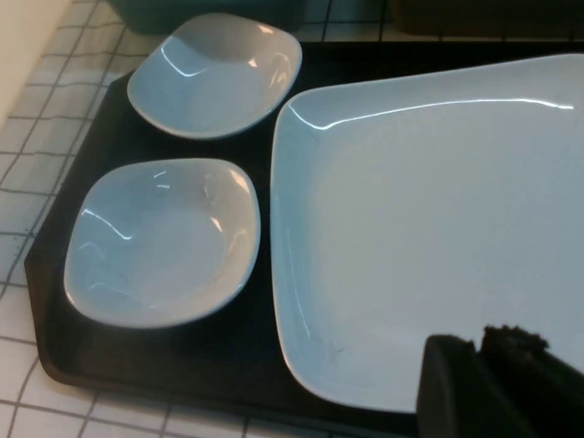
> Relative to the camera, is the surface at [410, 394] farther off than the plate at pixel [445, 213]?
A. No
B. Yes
A.
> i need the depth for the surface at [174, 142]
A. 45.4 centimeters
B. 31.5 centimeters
A.
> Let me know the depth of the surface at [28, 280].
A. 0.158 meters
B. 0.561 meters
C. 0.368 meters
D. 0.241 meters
C.
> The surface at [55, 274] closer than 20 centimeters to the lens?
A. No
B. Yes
A.
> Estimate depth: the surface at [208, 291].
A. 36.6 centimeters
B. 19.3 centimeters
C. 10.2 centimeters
A.
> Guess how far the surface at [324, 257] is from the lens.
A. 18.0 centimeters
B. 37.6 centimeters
B.
